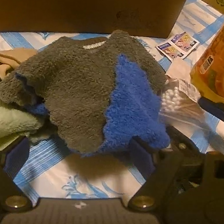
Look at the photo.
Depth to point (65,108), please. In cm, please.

About 16.9 centimeters.

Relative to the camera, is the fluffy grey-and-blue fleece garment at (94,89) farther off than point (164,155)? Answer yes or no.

Yes.

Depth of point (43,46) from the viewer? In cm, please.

About 29.1 centimeters.

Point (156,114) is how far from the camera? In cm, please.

About 21.5 centimeters.

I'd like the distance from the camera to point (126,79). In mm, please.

About 184 millimeters.

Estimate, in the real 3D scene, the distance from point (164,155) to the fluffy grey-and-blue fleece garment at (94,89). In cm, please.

About 8.7 centimeters.

